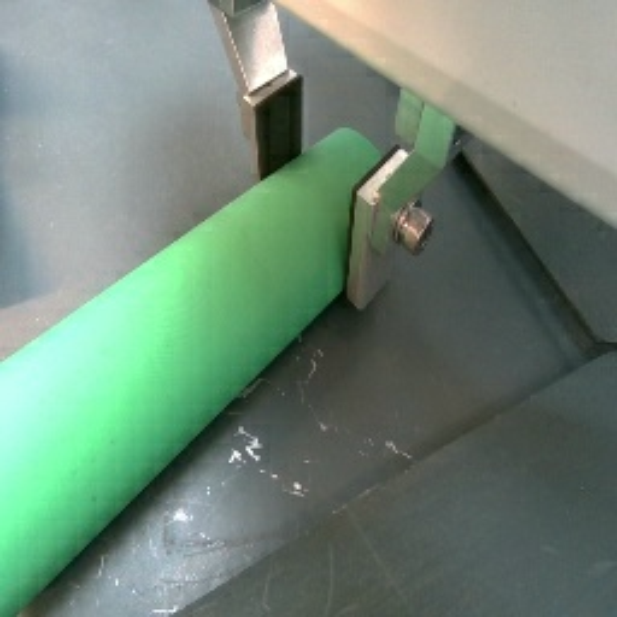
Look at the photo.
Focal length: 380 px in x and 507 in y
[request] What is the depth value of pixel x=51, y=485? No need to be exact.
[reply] 9 cm
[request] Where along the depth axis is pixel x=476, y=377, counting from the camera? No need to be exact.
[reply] 14 cm
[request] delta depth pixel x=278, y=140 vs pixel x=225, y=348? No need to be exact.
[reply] 3 cm
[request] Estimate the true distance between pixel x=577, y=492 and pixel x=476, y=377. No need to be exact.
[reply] 5 cm
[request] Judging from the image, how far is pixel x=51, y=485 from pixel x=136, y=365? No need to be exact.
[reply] 3 cm
